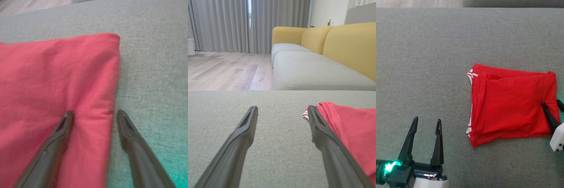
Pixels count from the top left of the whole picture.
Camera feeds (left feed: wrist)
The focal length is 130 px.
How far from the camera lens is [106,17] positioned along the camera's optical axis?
17.5 cm

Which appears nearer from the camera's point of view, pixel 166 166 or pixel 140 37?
pixel 166 166

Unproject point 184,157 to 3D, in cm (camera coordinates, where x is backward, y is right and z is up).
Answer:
(-7.2, 5.3, -3.7)

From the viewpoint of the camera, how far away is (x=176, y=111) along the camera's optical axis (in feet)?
0.284

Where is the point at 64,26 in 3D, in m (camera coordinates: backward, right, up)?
(-0.186, -0.041, 0.094)

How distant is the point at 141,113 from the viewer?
3.59 inches

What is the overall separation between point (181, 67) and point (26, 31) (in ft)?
0.716

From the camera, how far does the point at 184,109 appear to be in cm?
8.6

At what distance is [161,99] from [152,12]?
0.411ft

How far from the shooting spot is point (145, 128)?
0.085 m

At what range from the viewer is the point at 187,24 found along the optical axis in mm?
134

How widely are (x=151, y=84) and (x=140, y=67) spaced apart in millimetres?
20

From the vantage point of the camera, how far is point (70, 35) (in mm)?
166

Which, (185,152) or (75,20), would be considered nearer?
(185,152)

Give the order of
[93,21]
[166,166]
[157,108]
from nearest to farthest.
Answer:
[166,166] → [157,108] → [93,21]

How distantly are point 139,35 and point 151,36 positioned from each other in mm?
13

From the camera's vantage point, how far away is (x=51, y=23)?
202 millimetres
